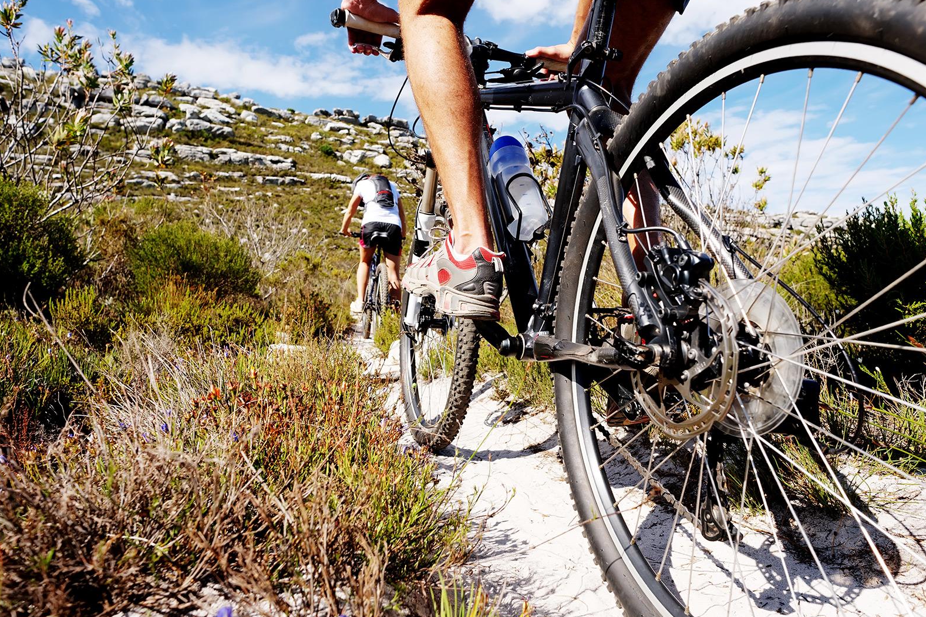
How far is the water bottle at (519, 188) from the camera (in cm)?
174.2
